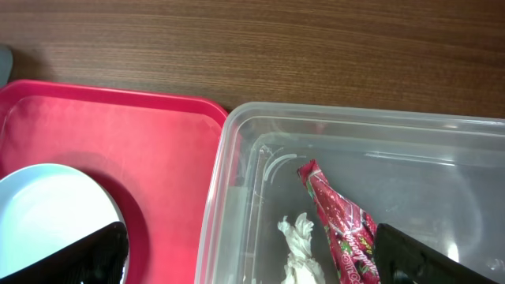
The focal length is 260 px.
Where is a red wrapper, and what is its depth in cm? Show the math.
Pixel: (349, 225)
Opposite edges: (325, 229), (367, 213)
Span in pixels = sqrt((367 - 325)^2 + (229 - 213)^2) = 45 px
Real span: about 3.8 cm
Depth = focal length * real span / span in pixels = 260 * 3.8 / 45 = 22.0 cm
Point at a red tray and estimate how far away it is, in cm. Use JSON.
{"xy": [137, 137], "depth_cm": 27.2}
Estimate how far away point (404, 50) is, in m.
0.251
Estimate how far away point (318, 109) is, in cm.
14.9
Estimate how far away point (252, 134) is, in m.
0.178
